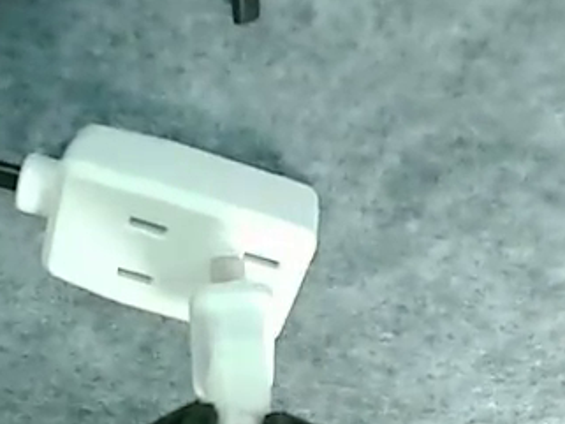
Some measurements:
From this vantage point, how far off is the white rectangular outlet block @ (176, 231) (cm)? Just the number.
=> 14.8
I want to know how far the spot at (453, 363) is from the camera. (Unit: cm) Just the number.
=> 18.7
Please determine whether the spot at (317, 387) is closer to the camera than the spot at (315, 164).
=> no
